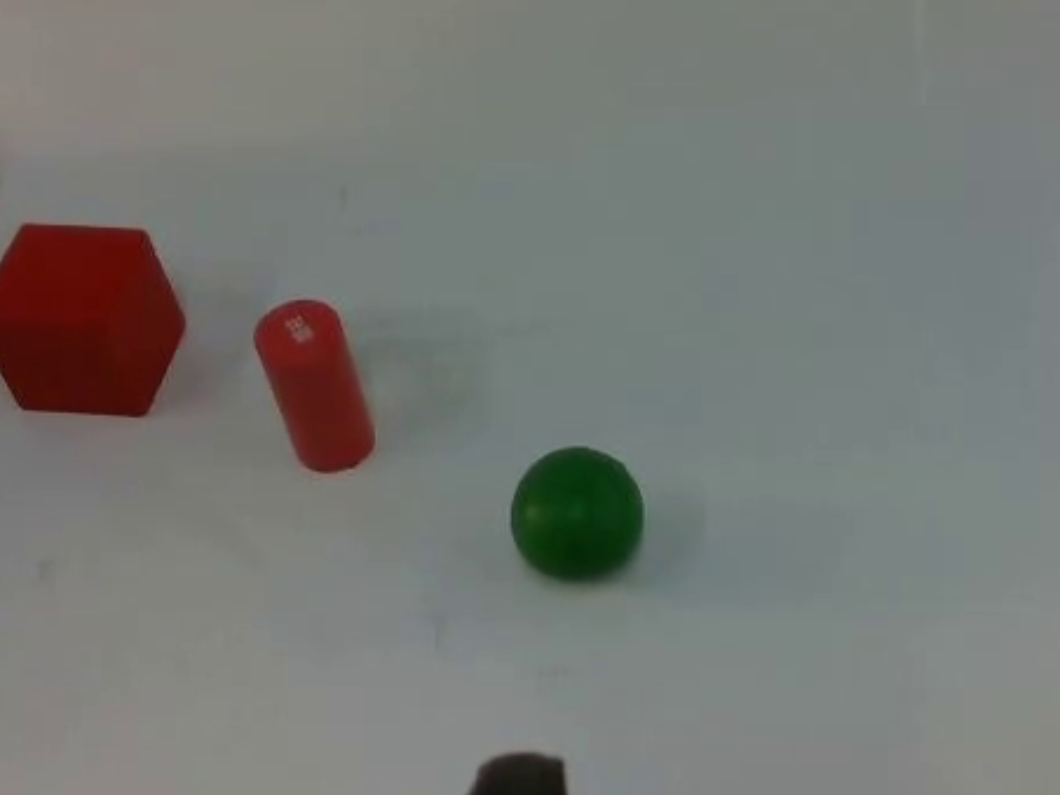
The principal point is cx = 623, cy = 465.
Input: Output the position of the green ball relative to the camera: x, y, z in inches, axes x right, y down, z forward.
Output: (-0.6, 0.5, 17.7)
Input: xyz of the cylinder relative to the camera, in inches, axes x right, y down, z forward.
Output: (-4.2, -1.7, 18.5)
